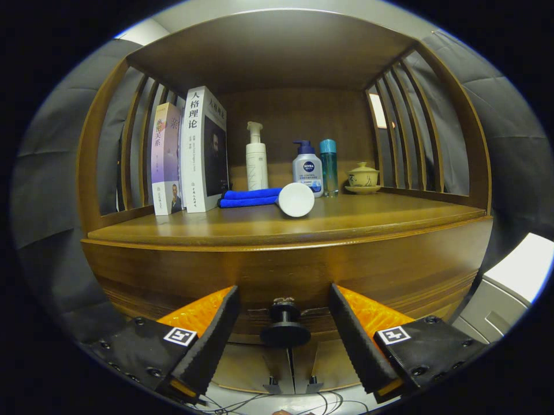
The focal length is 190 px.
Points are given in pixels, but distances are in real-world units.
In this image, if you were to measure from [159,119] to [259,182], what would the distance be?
254 mm

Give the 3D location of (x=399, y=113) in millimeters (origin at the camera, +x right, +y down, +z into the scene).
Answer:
(262, -243, 299)

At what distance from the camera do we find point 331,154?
0.374 m

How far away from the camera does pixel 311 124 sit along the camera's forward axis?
0.460 metres

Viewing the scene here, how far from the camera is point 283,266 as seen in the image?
13.8 centimetres

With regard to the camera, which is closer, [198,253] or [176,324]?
[176,324]

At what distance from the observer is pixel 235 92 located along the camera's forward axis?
0.449 metres

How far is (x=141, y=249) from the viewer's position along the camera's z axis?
0.144 metres

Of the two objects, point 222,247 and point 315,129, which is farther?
point 315,129

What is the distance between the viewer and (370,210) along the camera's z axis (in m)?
0.213

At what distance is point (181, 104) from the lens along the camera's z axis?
41.9cm

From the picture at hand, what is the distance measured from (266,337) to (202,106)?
0.371 meters

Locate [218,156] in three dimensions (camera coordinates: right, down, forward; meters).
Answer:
(-0.123, -0.123, 0.371)

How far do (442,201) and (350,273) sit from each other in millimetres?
241

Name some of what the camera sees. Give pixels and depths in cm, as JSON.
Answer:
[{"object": "shut drawer", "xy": [375, 271], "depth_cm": 13.6}]

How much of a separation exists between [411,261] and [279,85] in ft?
1.829

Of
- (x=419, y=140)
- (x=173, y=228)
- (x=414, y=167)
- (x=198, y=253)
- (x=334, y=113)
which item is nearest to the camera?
(x=198, y=253)

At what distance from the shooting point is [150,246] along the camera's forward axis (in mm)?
146
